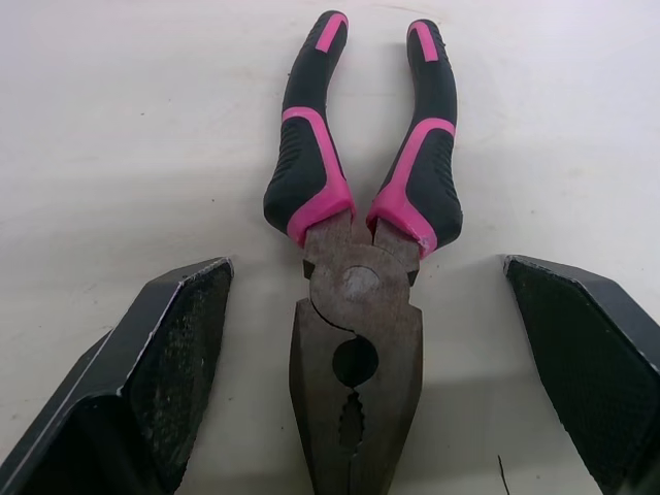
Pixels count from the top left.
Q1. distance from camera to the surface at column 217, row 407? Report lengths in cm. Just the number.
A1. 8.7

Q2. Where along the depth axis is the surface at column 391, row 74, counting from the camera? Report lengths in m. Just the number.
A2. 0.138

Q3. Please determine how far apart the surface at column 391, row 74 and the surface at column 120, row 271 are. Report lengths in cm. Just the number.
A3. 10.5

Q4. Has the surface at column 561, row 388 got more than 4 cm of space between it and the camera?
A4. Yes.

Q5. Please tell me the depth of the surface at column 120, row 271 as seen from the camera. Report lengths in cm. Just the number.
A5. 10.3

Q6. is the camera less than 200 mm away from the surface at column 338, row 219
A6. Yes.

